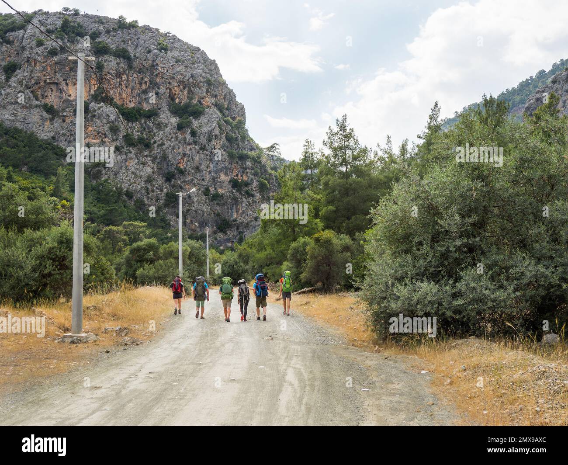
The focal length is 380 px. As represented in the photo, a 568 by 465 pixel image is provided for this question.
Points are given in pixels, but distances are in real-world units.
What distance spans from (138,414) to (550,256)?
10.8 metres

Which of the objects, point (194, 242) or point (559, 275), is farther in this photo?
point (194, 242)

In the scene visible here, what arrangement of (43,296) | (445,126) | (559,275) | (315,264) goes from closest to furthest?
(559,275)
(43,296)
(315,264)
(445,126)

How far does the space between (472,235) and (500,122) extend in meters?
20.3

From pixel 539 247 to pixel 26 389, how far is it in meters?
12.2

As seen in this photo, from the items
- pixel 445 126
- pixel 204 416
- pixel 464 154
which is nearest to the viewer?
pixel 204 416

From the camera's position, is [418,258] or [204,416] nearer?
[204,416]

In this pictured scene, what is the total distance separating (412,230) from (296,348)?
4901 mm

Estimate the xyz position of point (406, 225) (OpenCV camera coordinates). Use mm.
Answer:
(3676, -204, 11312)

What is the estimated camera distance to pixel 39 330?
10438 millimetres

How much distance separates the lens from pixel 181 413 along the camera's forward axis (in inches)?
200

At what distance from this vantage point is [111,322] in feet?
42.8

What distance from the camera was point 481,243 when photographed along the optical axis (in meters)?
10.7

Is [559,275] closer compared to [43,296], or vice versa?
[559,275]

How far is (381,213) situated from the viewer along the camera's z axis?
12.2m

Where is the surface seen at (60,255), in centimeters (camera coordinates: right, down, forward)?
(-830, 85, 1398)

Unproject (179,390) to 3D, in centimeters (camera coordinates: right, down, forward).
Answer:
(-172, 261, 620)

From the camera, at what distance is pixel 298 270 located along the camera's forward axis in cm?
3203

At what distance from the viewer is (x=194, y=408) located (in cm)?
529

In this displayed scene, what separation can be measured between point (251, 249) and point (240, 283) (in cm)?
3117

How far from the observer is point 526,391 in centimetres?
586

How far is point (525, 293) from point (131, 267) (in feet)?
104

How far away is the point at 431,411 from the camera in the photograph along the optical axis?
5570 millimetres
